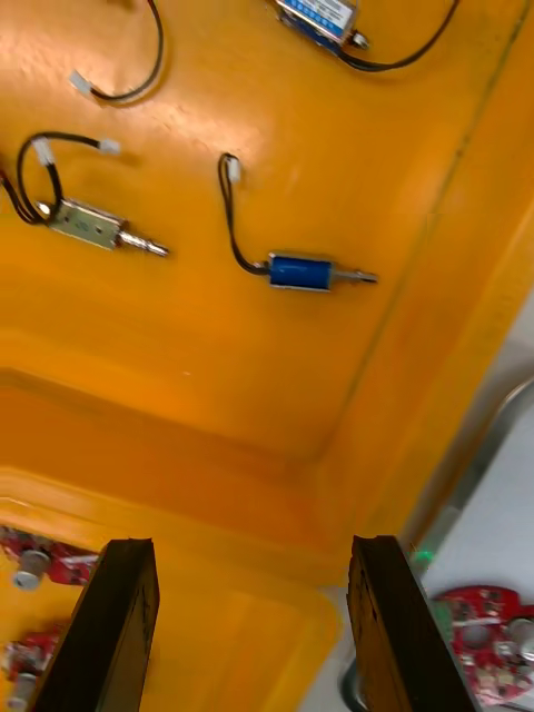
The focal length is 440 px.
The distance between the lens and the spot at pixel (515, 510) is 25.2 cm.
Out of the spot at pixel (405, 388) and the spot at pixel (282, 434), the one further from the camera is the spot at pixel (282, 434).
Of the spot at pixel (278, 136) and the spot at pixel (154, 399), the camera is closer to the spot at pixel (278, 136).
